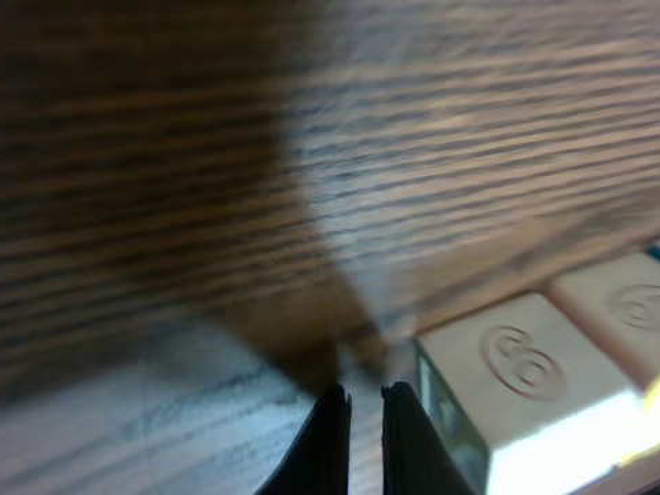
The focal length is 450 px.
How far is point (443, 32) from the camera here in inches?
2.37

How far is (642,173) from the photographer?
0.290 feet

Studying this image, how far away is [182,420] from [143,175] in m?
0.051

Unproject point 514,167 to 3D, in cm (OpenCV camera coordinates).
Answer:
(3.3, -1.4, 7.7)

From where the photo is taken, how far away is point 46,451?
0.081 meters

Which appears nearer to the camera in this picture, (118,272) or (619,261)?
(118,272)

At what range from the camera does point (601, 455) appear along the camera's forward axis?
3.30 inches

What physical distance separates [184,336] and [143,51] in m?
0.044

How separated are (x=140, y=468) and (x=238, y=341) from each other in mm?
36

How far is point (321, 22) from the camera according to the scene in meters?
0.055

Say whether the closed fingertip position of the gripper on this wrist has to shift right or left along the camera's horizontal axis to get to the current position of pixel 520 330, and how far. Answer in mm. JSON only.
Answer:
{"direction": "right", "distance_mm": 34}

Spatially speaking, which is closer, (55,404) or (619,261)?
(55,404)

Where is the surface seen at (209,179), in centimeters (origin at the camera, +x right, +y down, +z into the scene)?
(-1.6, -0.9, 6.2)

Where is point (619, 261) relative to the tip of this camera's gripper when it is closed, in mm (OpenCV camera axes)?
(62, -31, 5)

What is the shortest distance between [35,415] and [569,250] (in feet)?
0.349

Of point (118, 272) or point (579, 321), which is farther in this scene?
point (579, 321)

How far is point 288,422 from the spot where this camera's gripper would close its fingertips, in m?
0.015

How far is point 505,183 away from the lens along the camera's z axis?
0.079 metres

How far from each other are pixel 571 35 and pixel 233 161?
0.179 ft

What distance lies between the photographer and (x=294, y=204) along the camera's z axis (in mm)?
68

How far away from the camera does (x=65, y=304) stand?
6.6 centimetres

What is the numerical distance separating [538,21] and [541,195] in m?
0.032

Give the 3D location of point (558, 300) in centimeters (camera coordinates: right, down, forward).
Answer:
(5.1, 1.2, 9.6)

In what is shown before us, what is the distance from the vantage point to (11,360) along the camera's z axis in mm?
69
